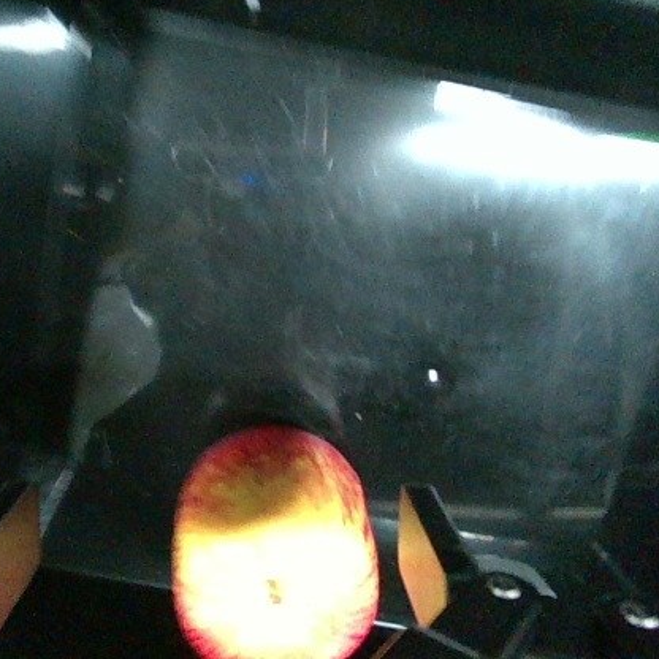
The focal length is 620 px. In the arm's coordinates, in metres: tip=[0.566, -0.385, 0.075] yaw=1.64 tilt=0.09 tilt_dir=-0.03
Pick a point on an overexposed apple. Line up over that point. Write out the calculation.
Overexposed apple: at (278, 545)
Where the gripper would land: (227, 458)
Gap right in the picture ≈ 0.015 m
Gap up in the picture ≈ -0.015 m
Picture right, in the arm's axes = (cos(yaw), sin(yaw)) = (cos(1.64), sin(1.64)) = (-0.069, 0.998)
Picture up, in the arm's axes = (-sin(yaw), cos(yaw)) = (-0.998, -0.069)
Move = gap right · picture right + gap up · picture up = 0.015 · (-0.069, 0.998) + (-0.015) · (-0.998, -0.069) = (0.014, 0.016) m
Target = tip + move = (0.566, -0.385) + (0.014, 0.016) = (0.580, -0.369) m
Length of the move = √(0.014² + 0.016²) = 0.021 m
Lined up before the move (within 0.02 m)? 0.021 ≥ 0.02, so no
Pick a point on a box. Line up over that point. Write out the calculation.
Box: at (380, 216)
Where the gripper would land: (227, 458)
Gap right in the picture ≈ 0.055 m
Gap up in the picture ≈ 0.074 m
Picture right, in the arm's axes = (cos(yaw), sin(yaw)) = (cos(1.64), sin(1.64)) = (-0.069, 0.998)
Picture up, in the arm's axes = (-sin(yaw), cos(yaw)) = (-0.998, -0.069)
Move = gap right · picture right + gap up · picture up = 0.055 · (-0.069, 0.998) + 0.074 · (-0.998, -0.069) = (-0.078, 0.050) m
Target = tip + move = (0.566, -0.385) + (-0.078, 0.050) = (0.488, -0.335) m
Length of the move = √((-0.078)² + 0.050²) = 0.093 m
Lined up before the move (within 0.02 m)? 0.093 ≥ 0.02, so no
